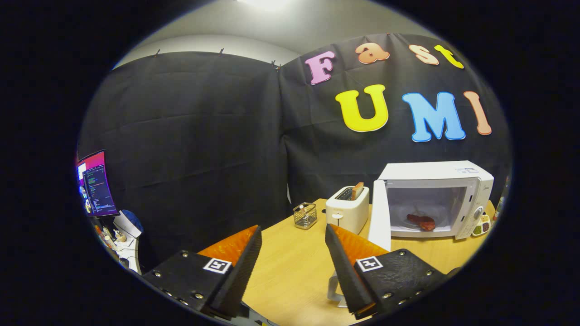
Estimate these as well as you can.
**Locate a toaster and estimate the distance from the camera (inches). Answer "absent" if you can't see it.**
[346, 209], 15.9 inches

